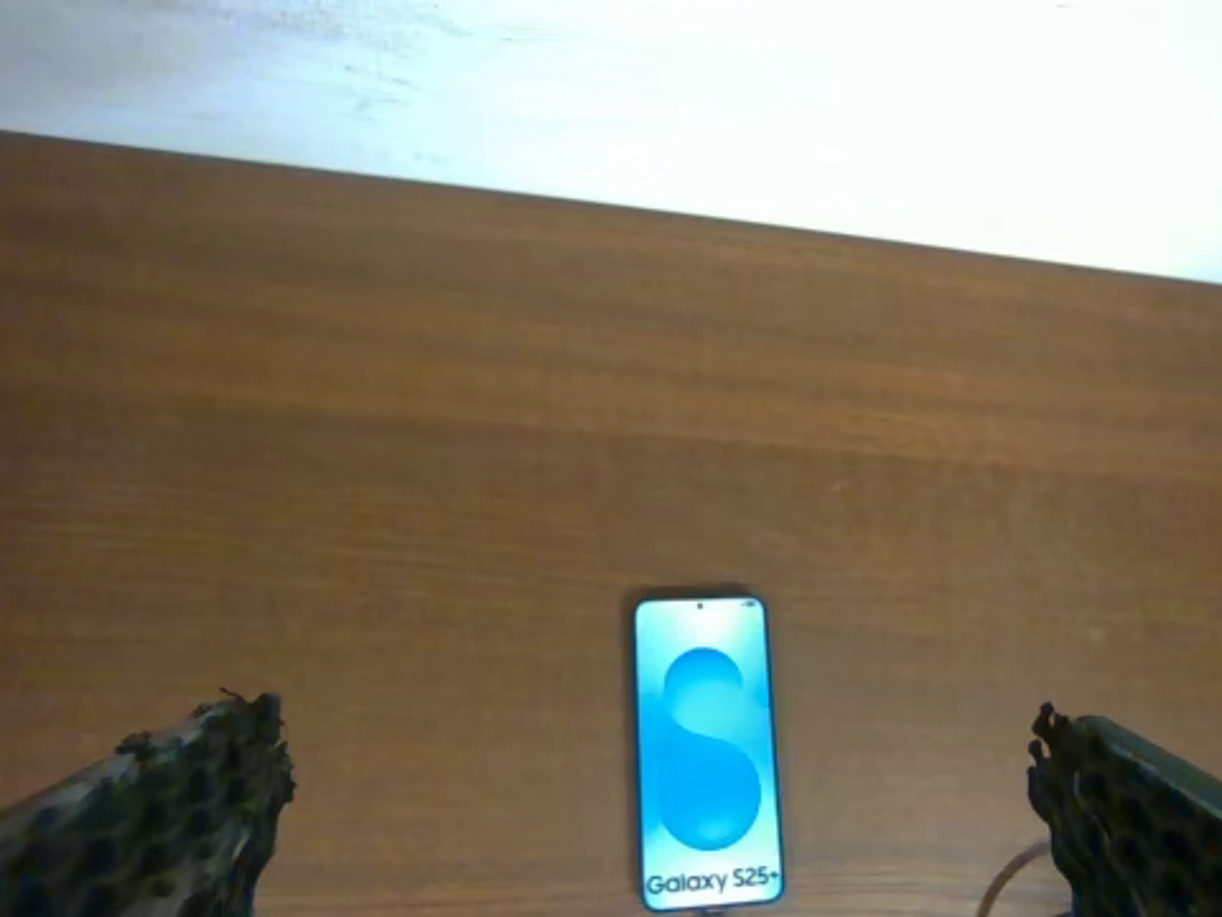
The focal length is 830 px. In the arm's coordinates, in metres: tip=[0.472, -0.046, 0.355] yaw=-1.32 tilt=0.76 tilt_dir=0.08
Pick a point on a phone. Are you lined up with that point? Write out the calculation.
Phone: pixel (709, 762)
Spot straight below the gripper: (560, 716)
Gap right in the picture ≈ 0.079 m
Gap up in the picture ≈ -0.023 m
Picture right, in the arm's axes = (cos(yaw), sin(yaw)) = (cos(-1.32), sin(-1.32)) = (0.248, -0.969)
Picture up, in the arm's axes = (-sin(yaw), cos(yaw)) = (0.969, 0.248)
Move = gap right × picture right + gap up × picture up = 0.079 × (0.248, -0.969) + (-0.023) × (0.969, 0.248) = (-0.003, -0.082) m
New position = tip + move = (0.472, -0.046) + (-0.003, -0.082) = (0.469, -0.128) m
Distance to move = √((-0.003)² + (-0.082)²) = 0.082 m
Lined up (within 0.02 m)? 0.082 ≥ 0.02, so no
